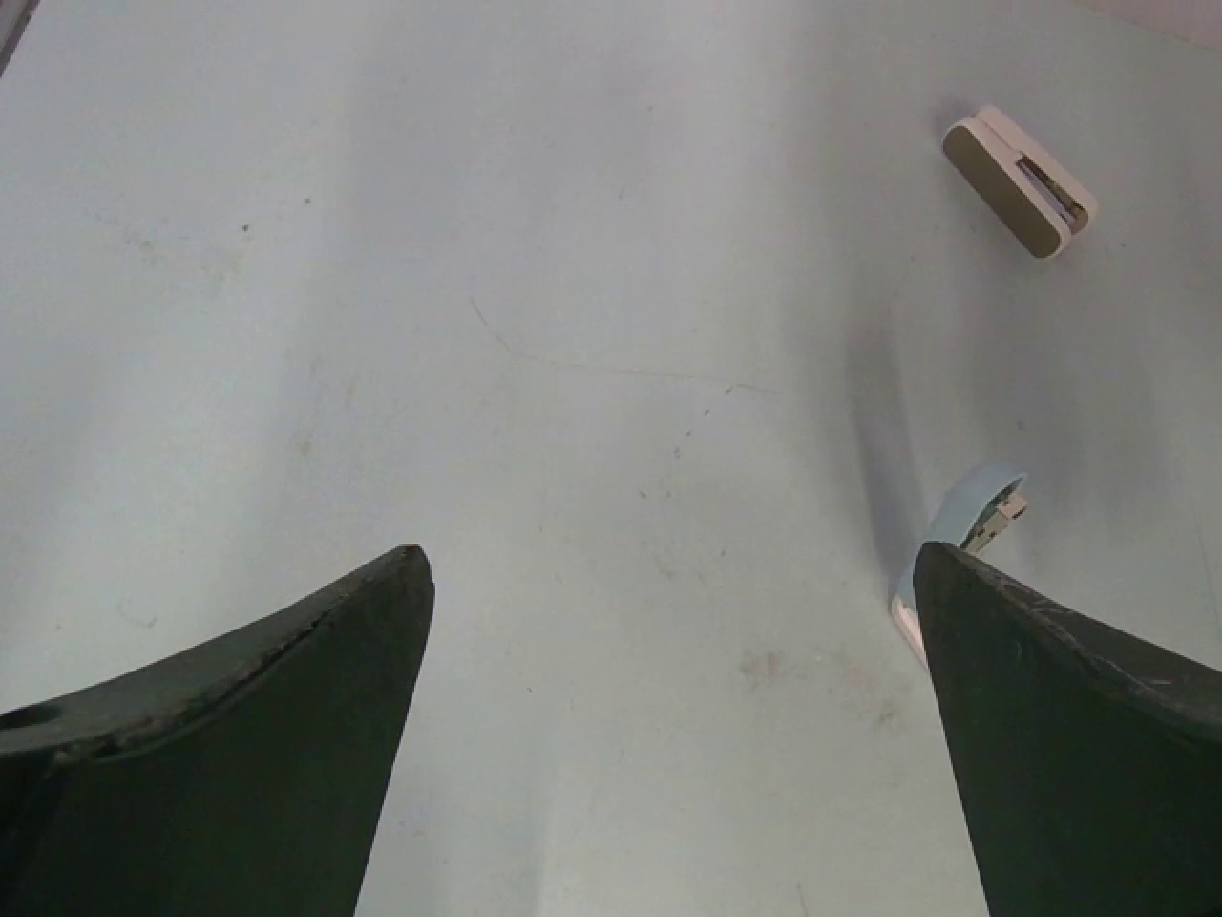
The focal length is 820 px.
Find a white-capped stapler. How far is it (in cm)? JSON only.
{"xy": [1020, 180], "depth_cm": 50.3}
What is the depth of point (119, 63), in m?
0.395
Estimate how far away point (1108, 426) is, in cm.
49.4
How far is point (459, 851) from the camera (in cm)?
32.7
